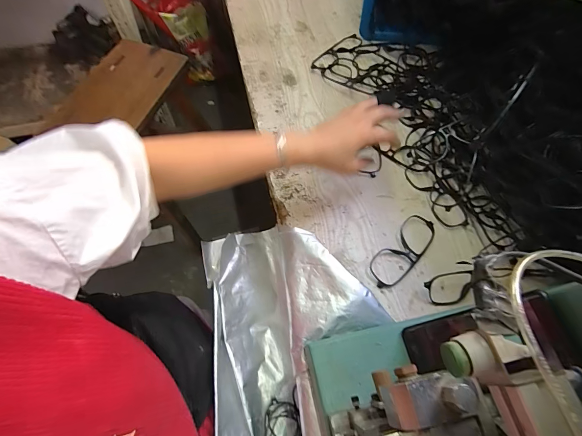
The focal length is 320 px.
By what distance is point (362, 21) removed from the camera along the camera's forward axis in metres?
0.70

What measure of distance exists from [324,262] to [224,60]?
1.44 m

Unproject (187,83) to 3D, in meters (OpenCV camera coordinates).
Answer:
(-0.528, -0.688, 1.647)

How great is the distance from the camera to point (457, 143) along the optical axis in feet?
1.82

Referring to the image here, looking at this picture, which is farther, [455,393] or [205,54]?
[205,54]

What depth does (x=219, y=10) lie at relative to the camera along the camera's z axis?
1423 mm

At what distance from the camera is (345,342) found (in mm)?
393

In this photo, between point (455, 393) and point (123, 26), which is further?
point (123, 26)

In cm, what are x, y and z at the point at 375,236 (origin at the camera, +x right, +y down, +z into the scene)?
(13.1, 2.8, 50.0)

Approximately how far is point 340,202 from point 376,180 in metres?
0.08

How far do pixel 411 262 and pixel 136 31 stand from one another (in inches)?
50.35

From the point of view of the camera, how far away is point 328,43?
2.264 feet

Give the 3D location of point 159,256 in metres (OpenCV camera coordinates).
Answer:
(-0.515, 0.152, 1.268)

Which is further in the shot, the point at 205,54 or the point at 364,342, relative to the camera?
the point at 205,54

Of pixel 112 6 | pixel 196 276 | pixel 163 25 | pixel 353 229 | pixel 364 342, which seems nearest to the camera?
pixel 364 342

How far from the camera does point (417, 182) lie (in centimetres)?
54.0

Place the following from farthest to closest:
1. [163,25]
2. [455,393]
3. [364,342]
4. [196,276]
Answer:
1. [163,25]
2. [196,276]
3. [364,342]
4. [455,393]

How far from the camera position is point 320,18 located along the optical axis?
73.2cm

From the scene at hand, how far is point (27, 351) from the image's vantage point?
0.641ft

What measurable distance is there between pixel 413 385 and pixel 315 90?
549mm

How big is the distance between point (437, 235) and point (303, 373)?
286 mm

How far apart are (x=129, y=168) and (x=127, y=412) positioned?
0.698 feet

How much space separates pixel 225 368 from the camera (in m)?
0.45
